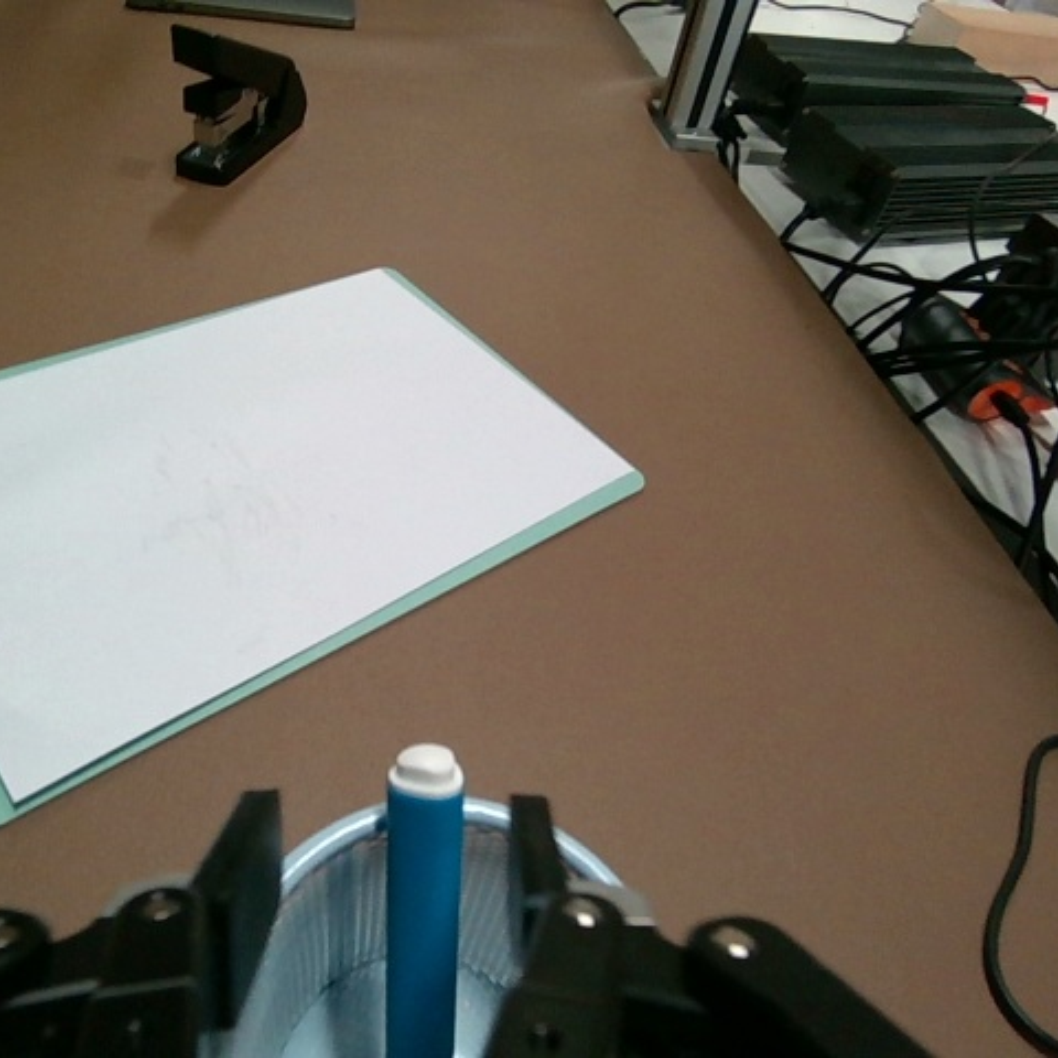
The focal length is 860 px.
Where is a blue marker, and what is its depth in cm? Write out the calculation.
Pixel: (428, 781)
Edge pixels: (389, 901), (459, 901)
Apparent size = 459 - 389 = 70 px
Actual size: about 1.3 cm
Depth = focal length * actual size / apparent size = 860 * 1.3 / 70 = 16.0 cm
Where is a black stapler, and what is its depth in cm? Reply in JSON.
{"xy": [252, 104], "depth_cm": 59.0}
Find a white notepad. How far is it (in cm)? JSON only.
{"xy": [177, 512], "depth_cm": 35.8}
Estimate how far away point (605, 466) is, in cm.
41.8
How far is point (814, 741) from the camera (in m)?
0.32
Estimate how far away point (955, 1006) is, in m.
0.26
